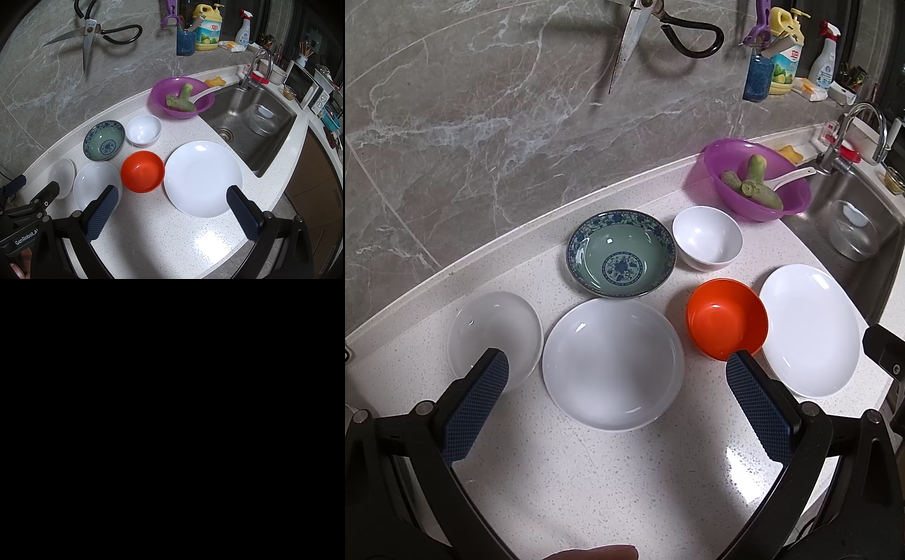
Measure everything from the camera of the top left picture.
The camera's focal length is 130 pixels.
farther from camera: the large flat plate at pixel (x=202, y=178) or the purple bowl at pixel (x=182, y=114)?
the purple bowl
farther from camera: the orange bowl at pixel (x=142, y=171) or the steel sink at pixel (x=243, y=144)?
the steel sink
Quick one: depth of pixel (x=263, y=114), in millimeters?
687 mm
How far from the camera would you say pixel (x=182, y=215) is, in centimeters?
24.0 cm
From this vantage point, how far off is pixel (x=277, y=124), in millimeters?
620 mm
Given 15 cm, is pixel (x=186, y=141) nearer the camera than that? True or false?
false
